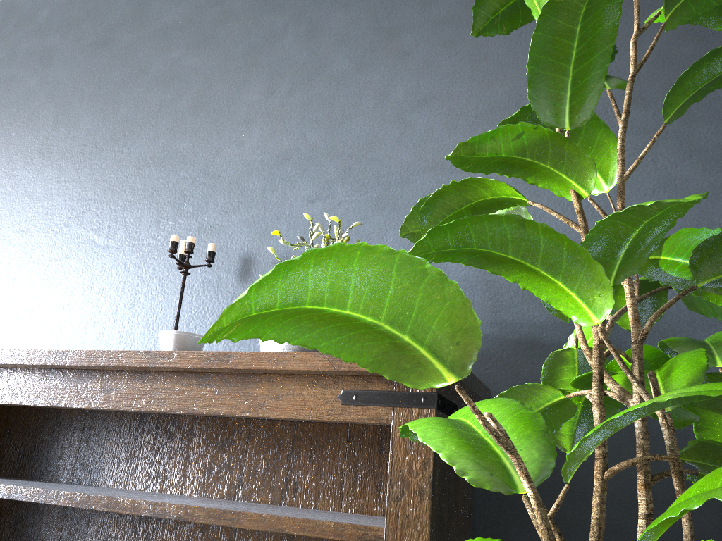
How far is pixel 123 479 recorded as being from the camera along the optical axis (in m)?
1.84

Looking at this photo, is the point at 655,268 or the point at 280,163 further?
the point at 280,163

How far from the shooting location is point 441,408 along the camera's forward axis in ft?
4.04

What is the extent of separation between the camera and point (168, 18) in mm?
2494

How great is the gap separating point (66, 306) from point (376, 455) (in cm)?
128

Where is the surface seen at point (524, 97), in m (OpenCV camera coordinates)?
(0.48, -0.53, 1.83)

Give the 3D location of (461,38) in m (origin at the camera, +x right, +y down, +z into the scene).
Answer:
(0.32, -0.76, 1.97)

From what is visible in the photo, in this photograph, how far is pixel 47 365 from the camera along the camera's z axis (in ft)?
4.99

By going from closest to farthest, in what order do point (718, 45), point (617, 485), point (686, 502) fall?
1. point (686, 502)
2. point (617, 485)
3. point (718, 45)

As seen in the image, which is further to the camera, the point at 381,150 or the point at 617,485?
the point at 381,150

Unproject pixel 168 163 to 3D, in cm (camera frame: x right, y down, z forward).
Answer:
(-69, -42, 224)

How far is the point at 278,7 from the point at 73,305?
130 centimetres

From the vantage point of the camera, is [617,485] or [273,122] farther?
[273,122]

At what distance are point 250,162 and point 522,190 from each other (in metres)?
0.91

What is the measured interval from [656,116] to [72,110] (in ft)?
7.04

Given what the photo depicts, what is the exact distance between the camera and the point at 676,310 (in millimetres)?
1503

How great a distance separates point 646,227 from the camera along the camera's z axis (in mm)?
727

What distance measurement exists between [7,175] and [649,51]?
245 centimetres

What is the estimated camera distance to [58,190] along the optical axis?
2400 millimetres

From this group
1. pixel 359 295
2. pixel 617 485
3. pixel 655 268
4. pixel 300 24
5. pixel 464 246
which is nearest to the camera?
pixel 359 295

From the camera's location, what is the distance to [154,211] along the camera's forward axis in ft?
7.20

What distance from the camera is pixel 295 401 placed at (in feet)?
4.29

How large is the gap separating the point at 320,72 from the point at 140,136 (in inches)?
29.0
